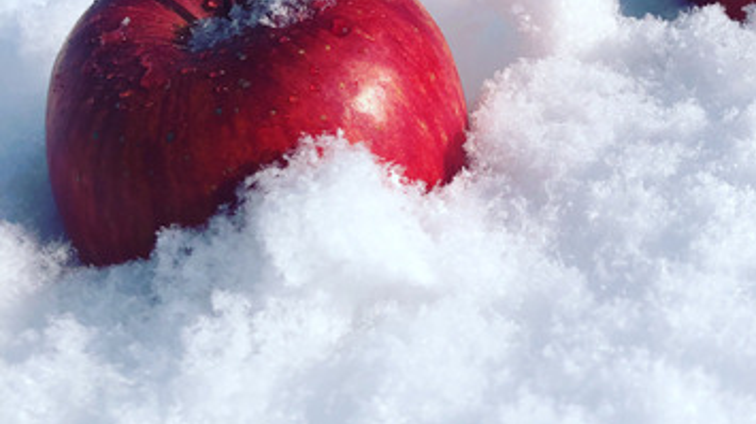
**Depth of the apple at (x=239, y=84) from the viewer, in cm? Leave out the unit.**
30.7

